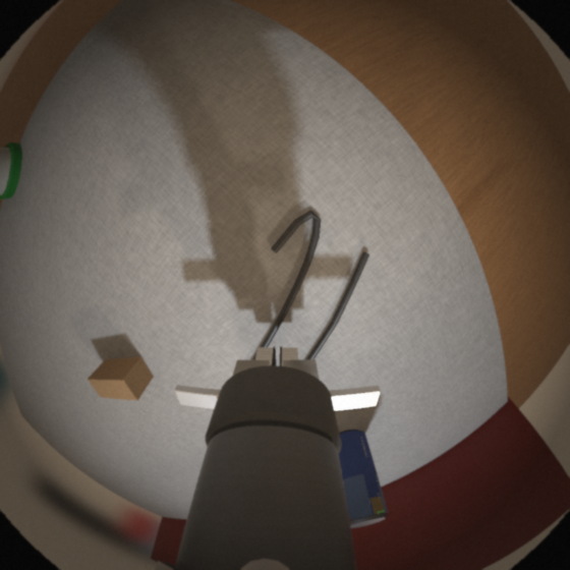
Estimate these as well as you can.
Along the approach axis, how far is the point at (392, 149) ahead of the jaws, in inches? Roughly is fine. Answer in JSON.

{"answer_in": 1}

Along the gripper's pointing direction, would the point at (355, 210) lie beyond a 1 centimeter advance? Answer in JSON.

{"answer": true}

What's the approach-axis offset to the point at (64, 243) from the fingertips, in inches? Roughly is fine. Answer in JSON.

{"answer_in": 1}

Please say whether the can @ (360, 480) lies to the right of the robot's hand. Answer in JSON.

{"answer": true}

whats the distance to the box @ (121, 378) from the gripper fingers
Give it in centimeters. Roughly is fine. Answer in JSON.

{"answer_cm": 17}

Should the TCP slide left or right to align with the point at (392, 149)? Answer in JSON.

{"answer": "right"}

